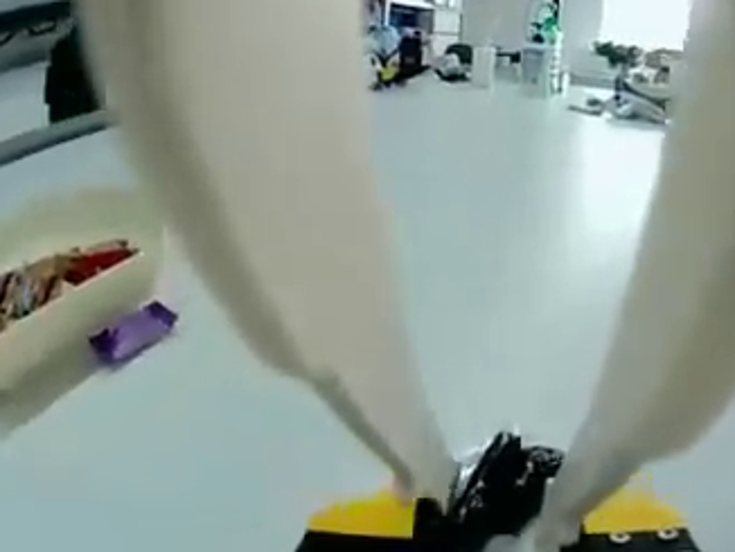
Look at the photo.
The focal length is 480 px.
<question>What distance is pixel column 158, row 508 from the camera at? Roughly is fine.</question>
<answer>13 centimetres</answer>
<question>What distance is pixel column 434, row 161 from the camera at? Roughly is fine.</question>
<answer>47 centimetres</answer>
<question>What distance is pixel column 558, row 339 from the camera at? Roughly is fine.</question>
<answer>19 centimetres</answer>
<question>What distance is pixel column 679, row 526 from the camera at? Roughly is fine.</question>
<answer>7 centimetres</answer>
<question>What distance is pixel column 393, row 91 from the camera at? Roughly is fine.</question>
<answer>110 centimetres</answer>
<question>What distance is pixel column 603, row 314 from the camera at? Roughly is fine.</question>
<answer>21 centimetres</answer>
